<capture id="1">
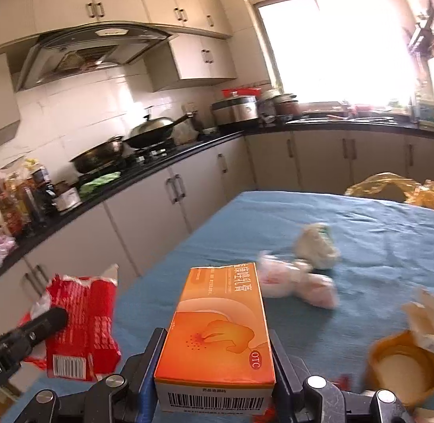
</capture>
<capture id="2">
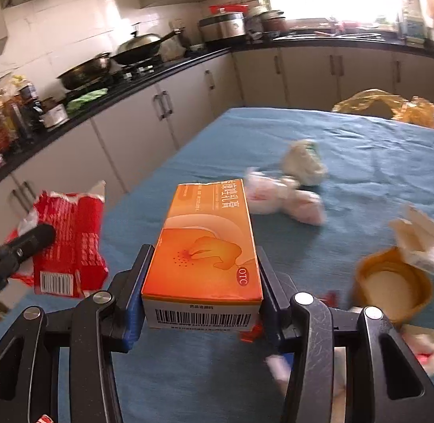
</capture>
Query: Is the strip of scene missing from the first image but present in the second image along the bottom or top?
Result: Bottom
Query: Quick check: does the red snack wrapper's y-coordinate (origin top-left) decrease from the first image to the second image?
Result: Yes
